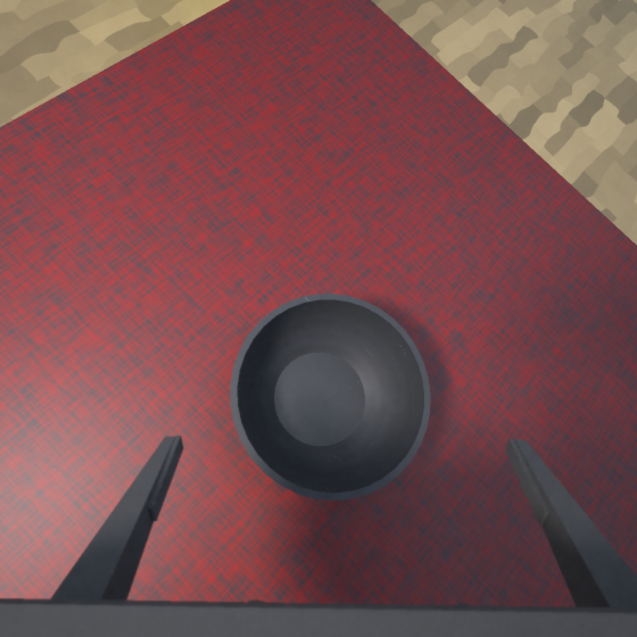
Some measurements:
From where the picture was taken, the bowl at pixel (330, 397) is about 225 mm away.
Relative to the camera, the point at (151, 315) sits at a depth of 223 mm.
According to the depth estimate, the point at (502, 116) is 1336 mm from the camera.
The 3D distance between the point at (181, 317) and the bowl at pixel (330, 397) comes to 87 mm.
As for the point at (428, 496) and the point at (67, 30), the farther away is the point at (67, 30).
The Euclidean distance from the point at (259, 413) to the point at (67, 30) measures 1369 mm.
